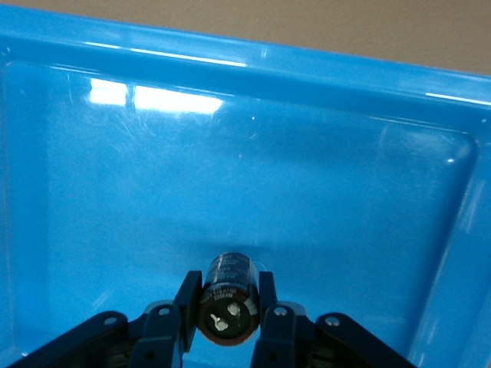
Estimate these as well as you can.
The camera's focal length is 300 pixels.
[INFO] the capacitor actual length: 1.9 in
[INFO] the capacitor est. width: 1.0 in
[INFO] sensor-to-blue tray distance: 5.4 in
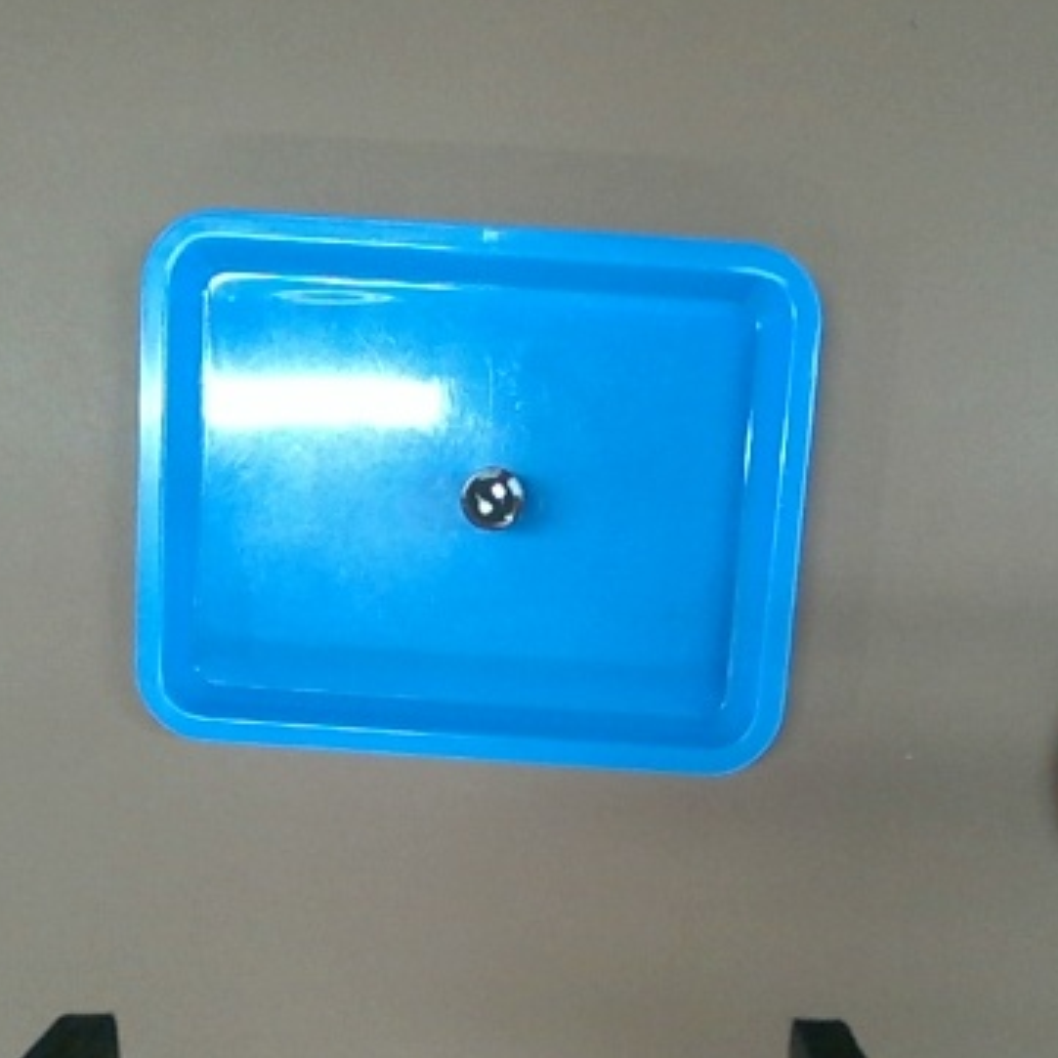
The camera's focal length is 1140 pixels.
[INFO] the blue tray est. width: 13.2 in
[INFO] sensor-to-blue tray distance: 23.8 in
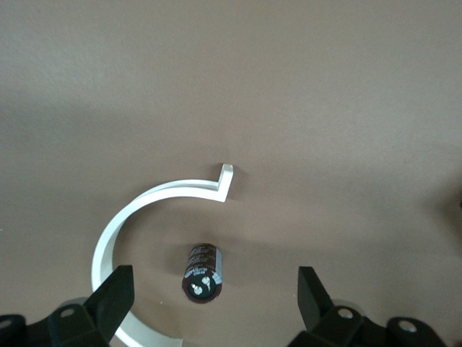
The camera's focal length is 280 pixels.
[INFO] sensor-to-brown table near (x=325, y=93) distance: 8.9 in
